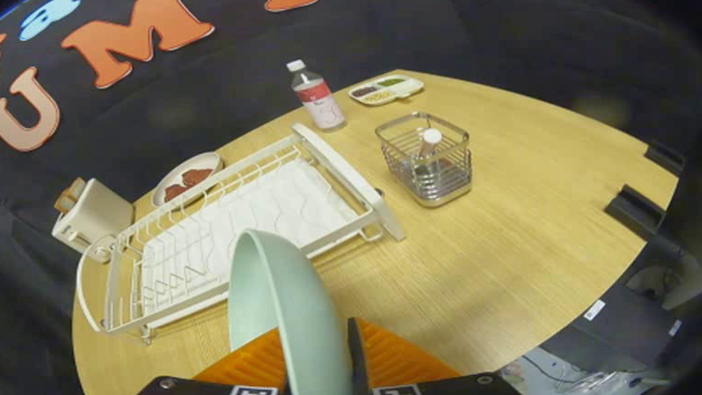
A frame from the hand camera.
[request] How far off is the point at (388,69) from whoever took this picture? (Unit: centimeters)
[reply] Roughly 83.4 cm
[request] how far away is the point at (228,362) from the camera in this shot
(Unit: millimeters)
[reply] Roughly 85 mm
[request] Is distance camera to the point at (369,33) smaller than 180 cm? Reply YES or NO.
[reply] YES
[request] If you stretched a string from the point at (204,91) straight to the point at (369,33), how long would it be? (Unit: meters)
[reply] Roughly 0.492 m
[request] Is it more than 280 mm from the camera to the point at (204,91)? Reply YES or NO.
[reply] YES
